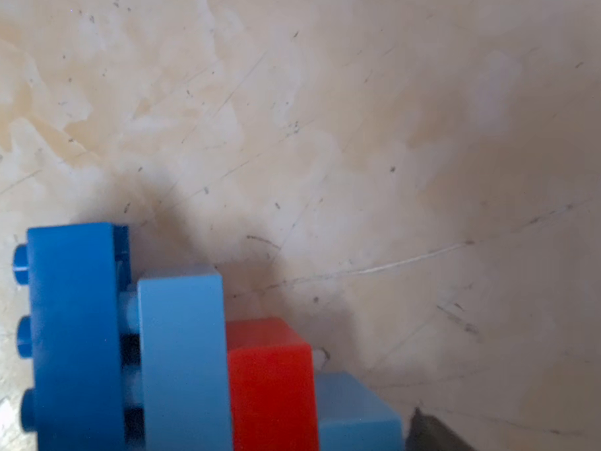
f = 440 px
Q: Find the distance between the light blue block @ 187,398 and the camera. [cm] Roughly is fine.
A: 10 cm.
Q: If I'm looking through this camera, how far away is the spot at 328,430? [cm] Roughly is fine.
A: 11 cm.
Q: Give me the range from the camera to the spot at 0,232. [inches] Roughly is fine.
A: 4 in.
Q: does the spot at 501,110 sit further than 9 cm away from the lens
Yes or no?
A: Yes.
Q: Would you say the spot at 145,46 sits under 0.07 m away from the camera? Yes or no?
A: No.
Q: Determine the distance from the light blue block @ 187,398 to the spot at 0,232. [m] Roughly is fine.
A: 0.07 m.
